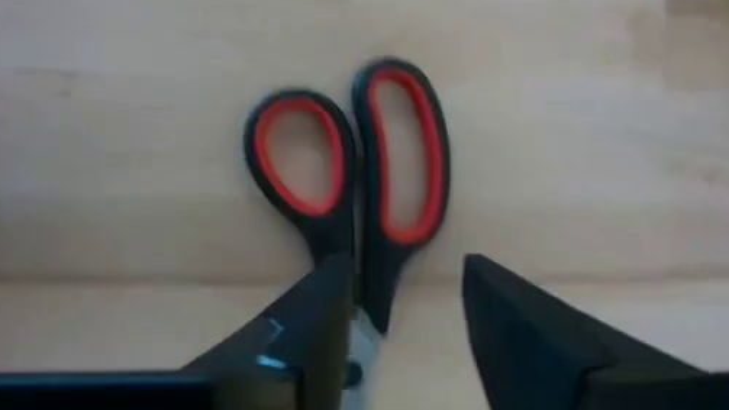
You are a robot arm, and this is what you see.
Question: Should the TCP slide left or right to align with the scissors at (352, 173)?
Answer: left

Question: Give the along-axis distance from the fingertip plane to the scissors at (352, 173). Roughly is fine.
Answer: 6 cm

